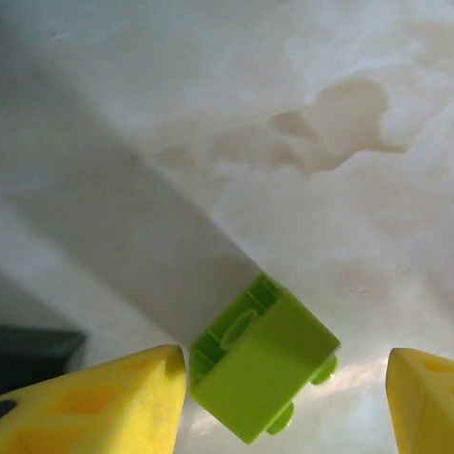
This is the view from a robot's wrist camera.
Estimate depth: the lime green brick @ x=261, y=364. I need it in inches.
Approximately 3.4 inches.
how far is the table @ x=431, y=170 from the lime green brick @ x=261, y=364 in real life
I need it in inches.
Approximately 3.4 inches.
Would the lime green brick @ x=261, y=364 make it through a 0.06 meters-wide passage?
Yes.
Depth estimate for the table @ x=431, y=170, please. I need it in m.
Approximately 0.127 meters.
